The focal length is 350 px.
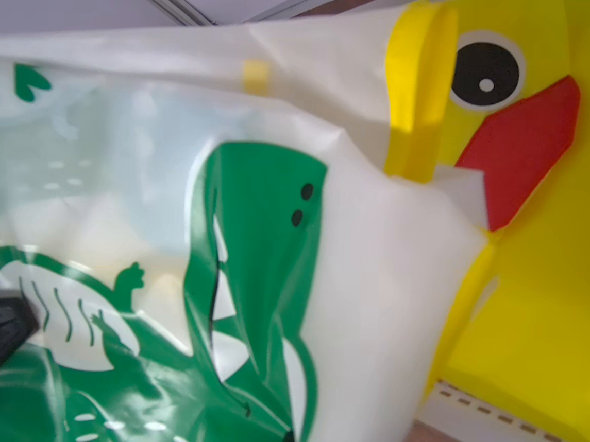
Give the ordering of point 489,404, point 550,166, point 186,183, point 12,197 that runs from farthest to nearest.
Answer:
1. point 550,166
2. point 489,404
3. point 12,197
4. point 186,183

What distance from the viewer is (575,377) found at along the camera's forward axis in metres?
0.168

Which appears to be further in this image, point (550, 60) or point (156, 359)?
point (550, 60)

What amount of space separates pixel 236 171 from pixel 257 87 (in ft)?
0.069

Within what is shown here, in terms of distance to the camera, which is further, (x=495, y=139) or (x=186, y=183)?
(x=495, y=139)

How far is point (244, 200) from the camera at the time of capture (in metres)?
0.088

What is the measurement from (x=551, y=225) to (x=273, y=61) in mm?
199

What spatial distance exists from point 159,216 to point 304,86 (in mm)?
56

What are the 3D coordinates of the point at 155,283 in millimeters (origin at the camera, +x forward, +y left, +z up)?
(113, 45, -19)

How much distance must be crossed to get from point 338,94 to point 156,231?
0.066 metres

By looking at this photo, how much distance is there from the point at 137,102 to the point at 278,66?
0.042 metres

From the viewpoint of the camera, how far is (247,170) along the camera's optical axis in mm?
88

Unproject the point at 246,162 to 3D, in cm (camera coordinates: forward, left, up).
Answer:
(8.8, 1.2, 1.3)

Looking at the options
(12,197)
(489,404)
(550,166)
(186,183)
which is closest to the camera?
(186,183)

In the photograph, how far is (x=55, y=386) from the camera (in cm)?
13.7

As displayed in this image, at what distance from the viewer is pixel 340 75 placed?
8.5 cm

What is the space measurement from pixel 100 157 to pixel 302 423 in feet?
0.313

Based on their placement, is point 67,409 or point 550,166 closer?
point 67,409

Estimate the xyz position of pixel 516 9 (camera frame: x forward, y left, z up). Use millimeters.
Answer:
(219, -135, 119)

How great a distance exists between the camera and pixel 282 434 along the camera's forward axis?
8.1 cm

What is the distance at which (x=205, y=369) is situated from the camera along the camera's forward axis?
10.4 cm

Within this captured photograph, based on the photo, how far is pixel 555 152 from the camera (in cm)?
21.1

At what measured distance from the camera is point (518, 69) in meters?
0.226
